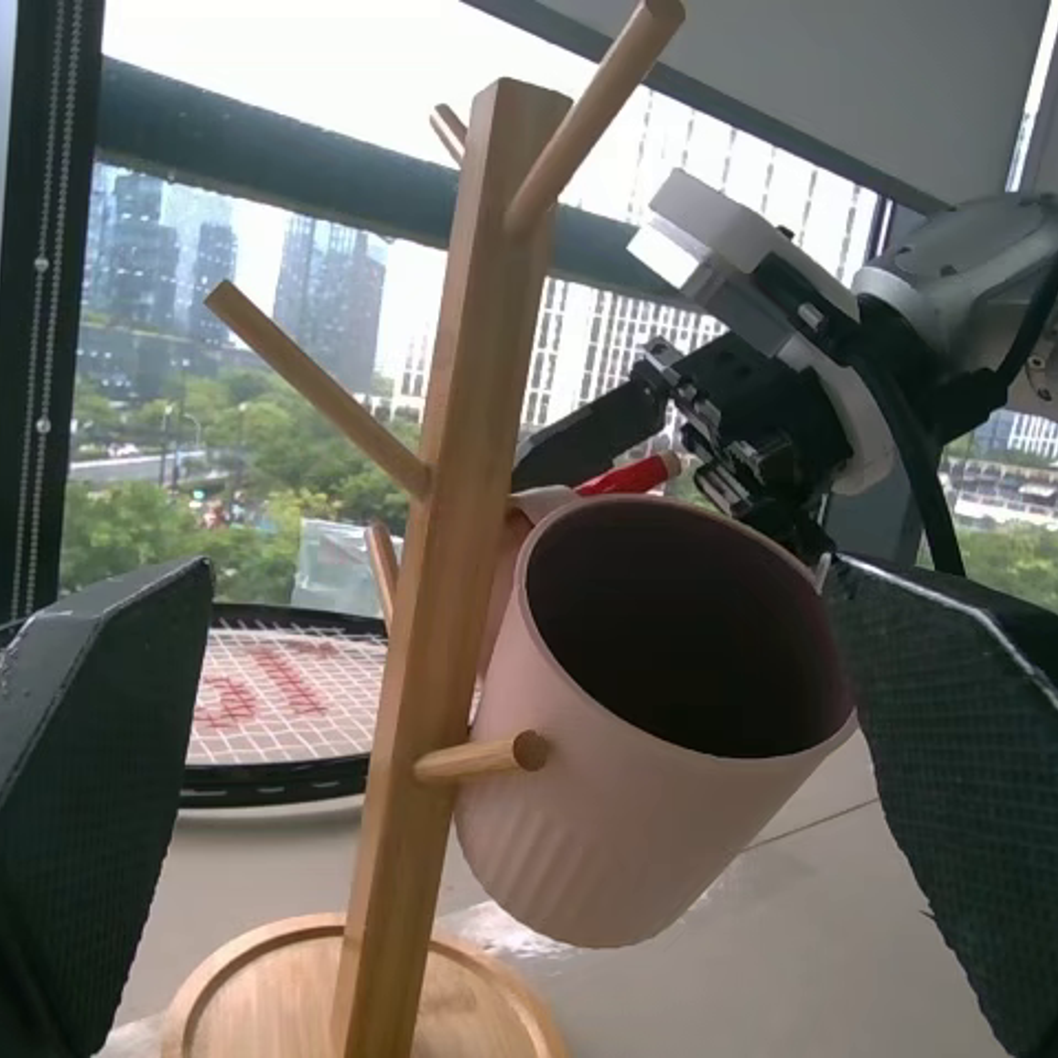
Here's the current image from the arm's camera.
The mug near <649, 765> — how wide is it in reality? 7.1cm
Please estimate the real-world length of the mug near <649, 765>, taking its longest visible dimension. 10.7cm
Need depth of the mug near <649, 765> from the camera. 16.3cm
